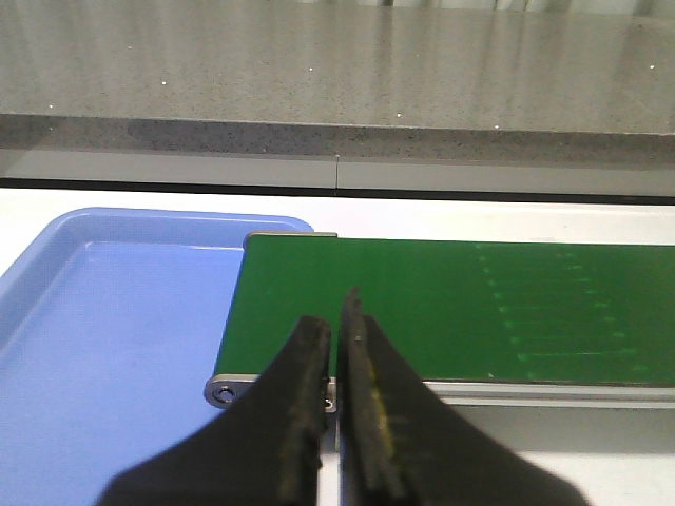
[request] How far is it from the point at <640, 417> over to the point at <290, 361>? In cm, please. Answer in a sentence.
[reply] The distance is about 38.8 cm.
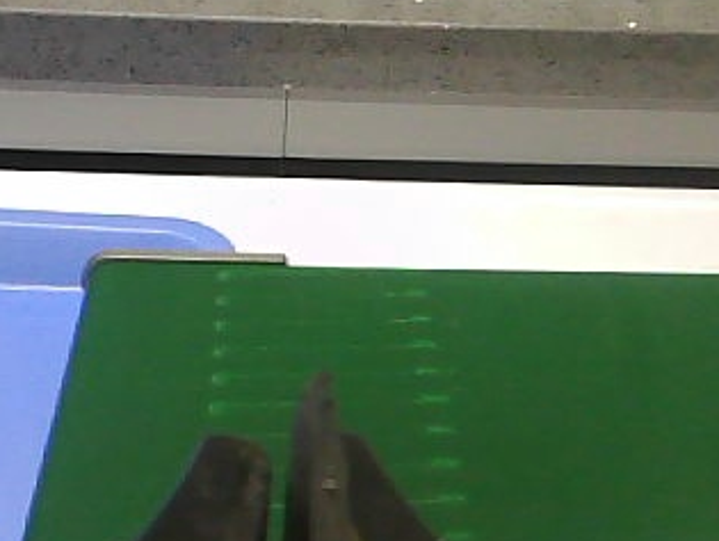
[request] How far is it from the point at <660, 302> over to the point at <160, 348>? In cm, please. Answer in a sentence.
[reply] The distance is about 19.1 cm.
